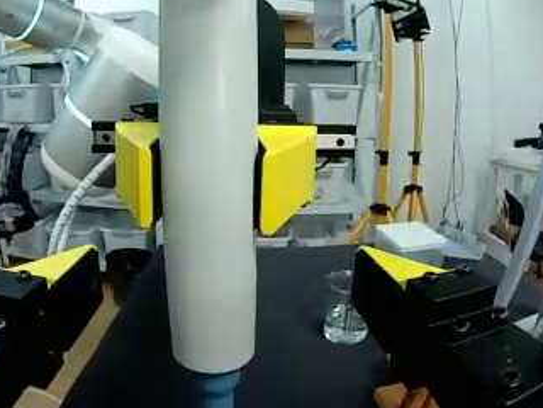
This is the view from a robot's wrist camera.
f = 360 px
Operator: Depth ordering question: the spot at column 445, row 106 in front of the spot at column 228, row 126 relative to the camera?
(A) Yes
(B) No
Robot: (B) No
Operator: Along the viewing direction, how far away is the spot at column 492, row 67?
(A) 614mm
(B) 2388mm
(C) 4708mm
(D) 1211mm
Robot: (B) 2388mm
Operator: What's the distance to the spot at column 238, row 141 from the camera position?
(A) 135mm
(B) 77mm
Robot: (B) 77mm
Operator: which one is more distant the spot at column 268, row 250 or the spot at column 29, row 138
(A) the spot at column 268, row 250
(B) the spot at column 29, row 138
Robot: (B) the spot at column 29, row 138
